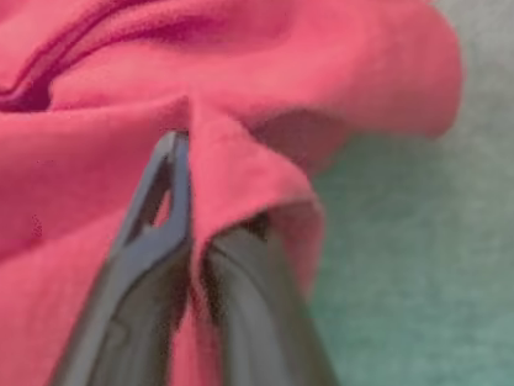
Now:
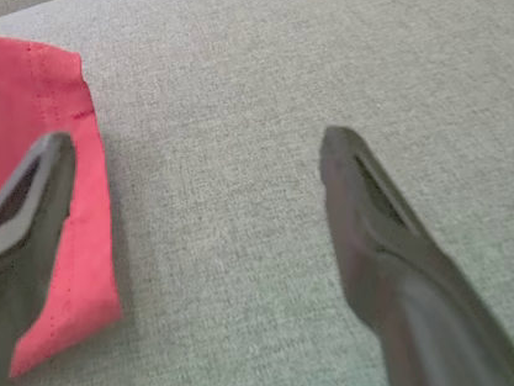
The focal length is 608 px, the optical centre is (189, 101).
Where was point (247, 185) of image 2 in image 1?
out of view
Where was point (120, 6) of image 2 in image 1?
out of view
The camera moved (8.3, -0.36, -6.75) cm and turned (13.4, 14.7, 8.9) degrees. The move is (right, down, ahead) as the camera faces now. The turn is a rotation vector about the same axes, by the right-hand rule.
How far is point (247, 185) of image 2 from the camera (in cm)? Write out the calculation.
Same point in image 1: out of view, so can't triangulate
Estimated depth ≈ 20.2 cm
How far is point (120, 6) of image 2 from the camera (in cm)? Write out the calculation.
Same point in image 1: out of view, so can't triangulate
Estimated depth ≈ 35.1 cm
